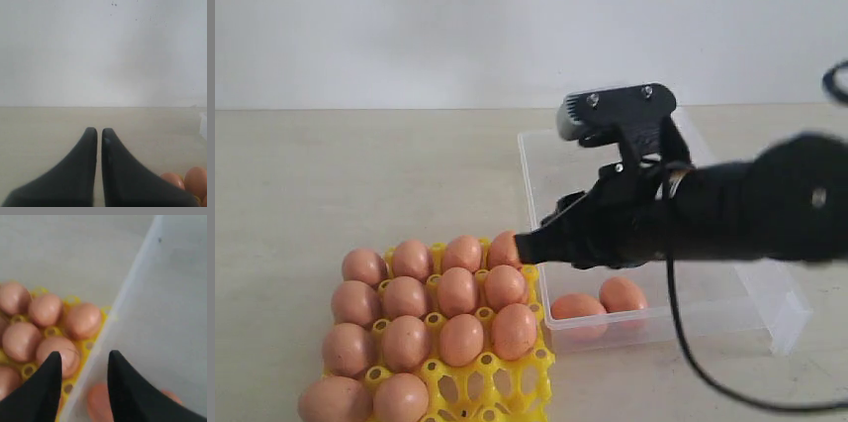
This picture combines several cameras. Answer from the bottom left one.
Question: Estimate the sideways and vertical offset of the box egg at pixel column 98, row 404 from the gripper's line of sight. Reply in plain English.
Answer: Needs 14 mm to the right and 84 mm down to point at the box egg at pixel column 98, row 404.

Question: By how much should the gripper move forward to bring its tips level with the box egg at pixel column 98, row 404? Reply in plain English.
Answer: That'd be 57 mm.

